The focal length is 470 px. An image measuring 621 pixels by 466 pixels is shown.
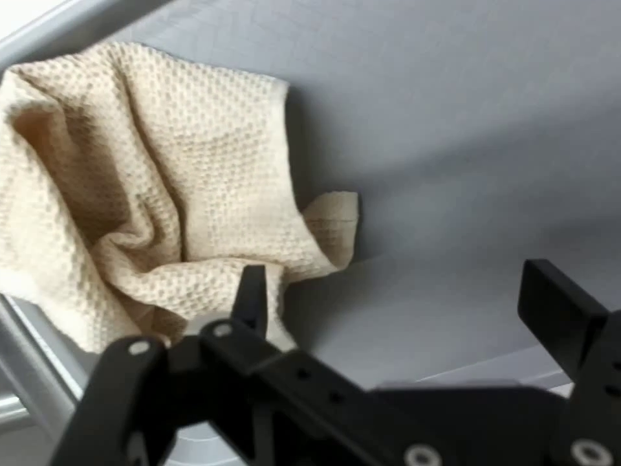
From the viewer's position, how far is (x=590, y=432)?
7.4cm

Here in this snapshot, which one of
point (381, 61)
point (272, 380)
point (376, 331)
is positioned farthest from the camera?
point (376, 331)

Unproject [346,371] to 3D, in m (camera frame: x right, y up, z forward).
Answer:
(0.024, -0.092, 0.315)

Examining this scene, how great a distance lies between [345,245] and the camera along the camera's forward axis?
26.1 cm

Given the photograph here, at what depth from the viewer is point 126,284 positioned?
22.6cm

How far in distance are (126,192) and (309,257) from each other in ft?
0.33

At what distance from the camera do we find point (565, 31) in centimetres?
22.5

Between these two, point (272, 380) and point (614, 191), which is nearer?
point (272, 380)

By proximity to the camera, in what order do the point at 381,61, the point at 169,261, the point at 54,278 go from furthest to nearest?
1. the point at 169,261
2. the point at 381,61
3. the point at 54,278

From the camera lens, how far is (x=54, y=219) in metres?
0.21

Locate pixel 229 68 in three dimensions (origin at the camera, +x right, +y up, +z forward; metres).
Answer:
(-0.042, 0.085, 0.245)

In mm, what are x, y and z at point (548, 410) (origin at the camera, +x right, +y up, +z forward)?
(44, -33, 88)

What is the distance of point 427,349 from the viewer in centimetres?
30.2

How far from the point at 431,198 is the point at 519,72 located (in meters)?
0.08

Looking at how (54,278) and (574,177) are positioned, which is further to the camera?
(574,177)

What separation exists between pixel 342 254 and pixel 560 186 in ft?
0.40

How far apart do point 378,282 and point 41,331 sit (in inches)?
9.26

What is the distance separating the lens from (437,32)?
0.23 meters

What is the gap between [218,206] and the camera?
0.26 metres

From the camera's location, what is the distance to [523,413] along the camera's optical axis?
0.287 feet

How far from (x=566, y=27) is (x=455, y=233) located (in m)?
0.12

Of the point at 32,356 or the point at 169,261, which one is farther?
the point at 32,356

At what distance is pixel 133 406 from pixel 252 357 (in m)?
0.03
